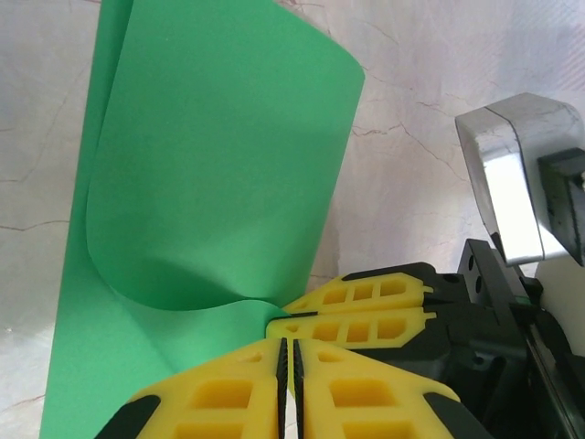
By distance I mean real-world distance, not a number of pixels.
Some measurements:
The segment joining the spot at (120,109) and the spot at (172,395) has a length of 7cm.
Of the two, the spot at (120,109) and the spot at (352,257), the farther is the spot at (352,257).
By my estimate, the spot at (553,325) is 11cm from the camera.
